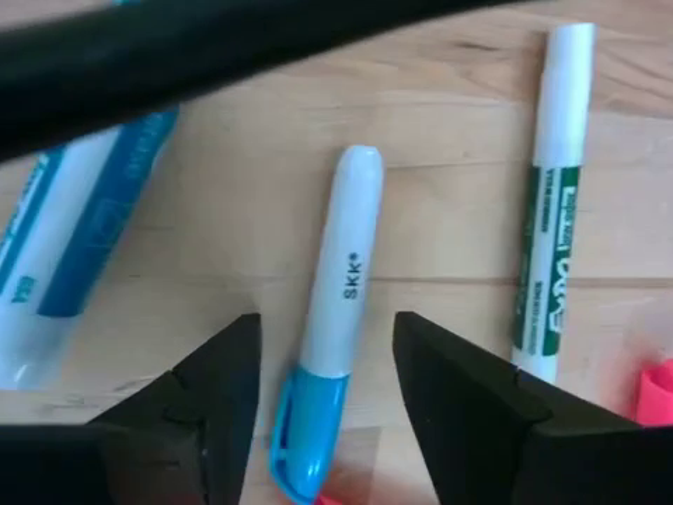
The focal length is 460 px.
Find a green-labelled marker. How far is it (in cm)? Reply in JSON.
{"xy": [553, 197], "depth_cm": 9.0}
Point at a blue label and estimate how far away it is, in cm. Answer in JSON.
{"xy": [98, 236], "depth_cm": 7.2}
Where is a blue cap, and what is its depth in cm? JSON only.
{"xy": [316, 422], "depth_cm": 9.0}
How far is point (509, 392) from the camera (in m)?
0.07
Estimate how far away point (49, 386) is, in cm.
8.8
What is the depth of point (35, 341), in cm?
7.4
